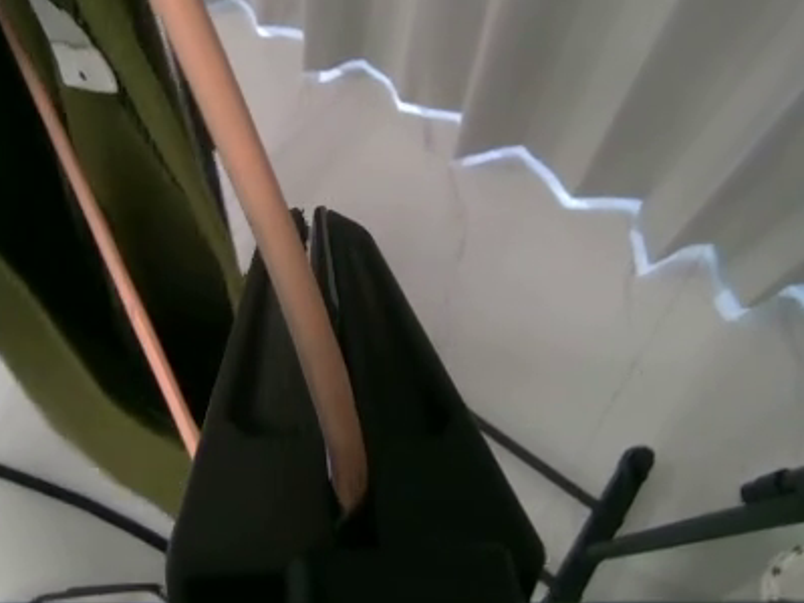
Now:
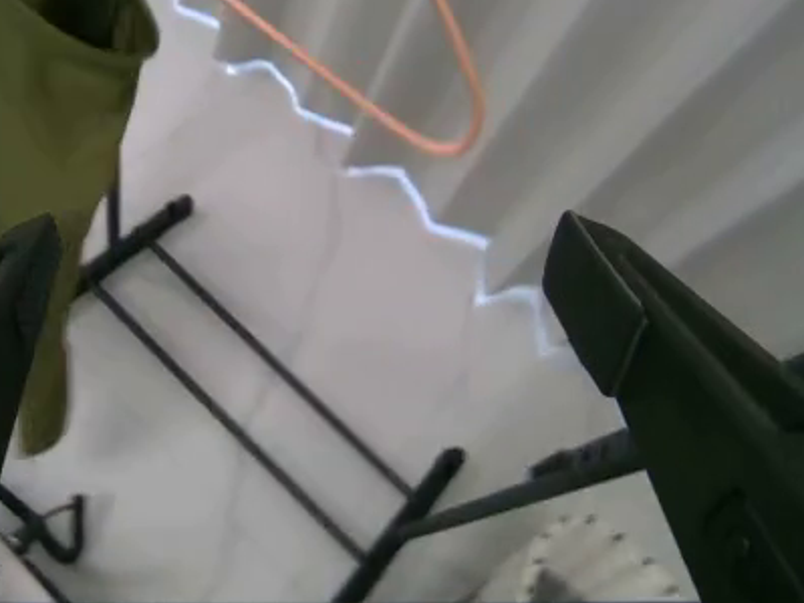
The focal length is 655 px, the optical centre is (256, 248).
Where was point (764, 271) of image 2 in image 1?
out of view
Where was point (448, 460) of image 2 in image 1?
[634, 464]
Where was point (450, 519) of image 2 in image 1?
[650, 541]
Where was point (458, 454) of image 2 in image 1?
[645, 456]
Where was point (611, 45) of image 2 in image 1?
out of view
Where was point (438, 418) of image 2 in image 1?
[614, 414]
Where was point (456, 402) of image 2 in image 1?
[632, 394]
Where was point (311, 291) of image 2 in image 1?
[447, 296]
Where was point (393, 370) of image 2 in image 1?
[553, 368]
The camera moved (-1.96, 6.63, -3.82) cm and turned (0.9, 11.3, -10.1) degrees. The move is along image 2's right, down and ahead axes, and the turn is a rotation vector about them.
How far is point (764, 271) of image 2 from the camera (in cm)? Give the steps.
Same point in image 1: out of view, so can't triangulate
Depth by eye ≈ 104.4 cm
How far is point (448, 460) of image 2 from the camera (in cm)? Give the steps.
Same point in image 1: (634, 464)
Lens distortion: small
With the camera's turn undone = (634, 464) rotated by (-0.9, -11.3, 10.1) degrees = (440, 505)
Parallax in y = 505 - 460 = 45 px
Pixels from centre = 505 - 248 = 257 px
Depth = (focal length * move down - pixels from centre * move ahead) / parallax = (655 * 6.63 - 257 * (-3.82)) / 45 = (4342.65 - (-981.74)) / 45 = 5324.39 / 45 = 118.3 cm
